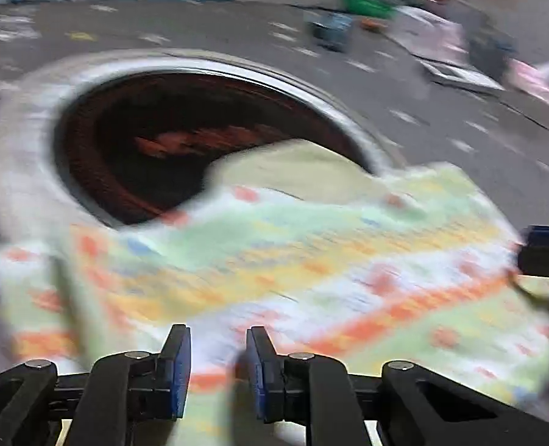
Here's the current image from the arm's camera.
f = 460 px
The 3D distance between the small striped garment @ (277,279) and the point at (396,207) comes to 4.3 inches.
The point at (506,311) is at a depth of 8.8 inches.
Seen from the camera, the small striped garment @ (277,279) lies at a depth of 7.3 inches.
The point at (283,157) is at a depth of 11.7 inches.
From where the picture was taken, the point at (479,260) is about 9.8 inches away.
